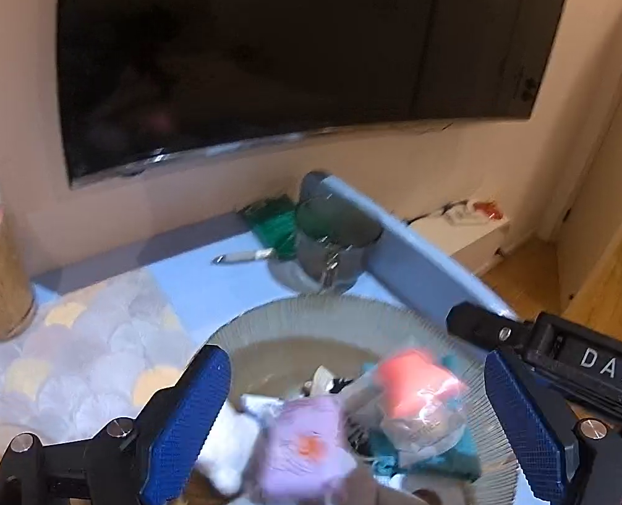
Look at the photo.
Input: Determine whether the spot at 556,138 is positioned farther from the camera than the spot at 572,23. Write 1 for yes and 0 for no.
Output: 1
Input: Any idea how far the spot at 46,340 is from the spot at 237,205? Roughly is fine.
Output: Approximately 337 millimeters.
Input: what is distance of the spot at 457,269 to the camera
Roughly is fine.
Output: Approximately 407 millimeters.
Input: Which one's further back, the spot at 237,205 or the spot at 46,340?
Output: The spot at 237,205.
